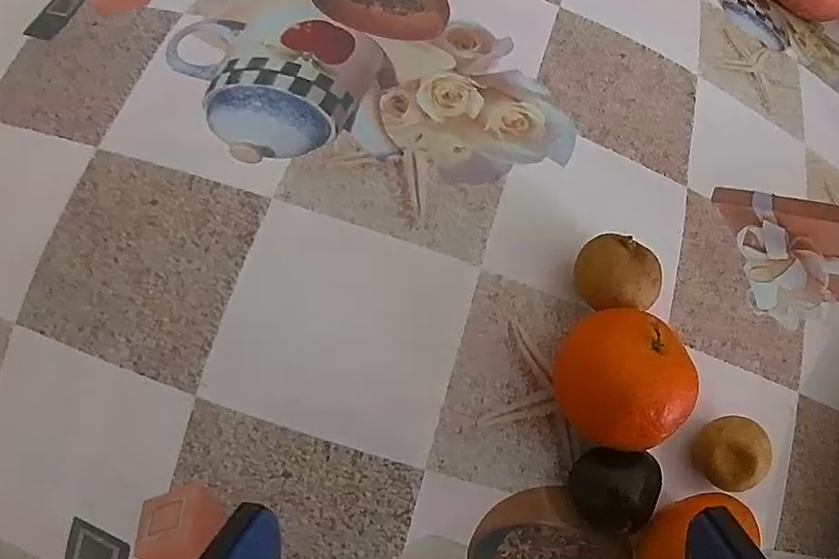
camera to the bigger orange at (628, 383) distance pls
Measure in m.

0.136 metres

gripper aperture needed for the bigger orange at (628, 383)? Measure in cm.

3.9 centimetres

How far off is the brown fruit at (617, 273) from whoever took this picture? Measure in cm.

15.3 centimetres

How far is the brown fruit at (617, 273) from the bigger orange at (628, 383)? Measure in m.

0.035 metres

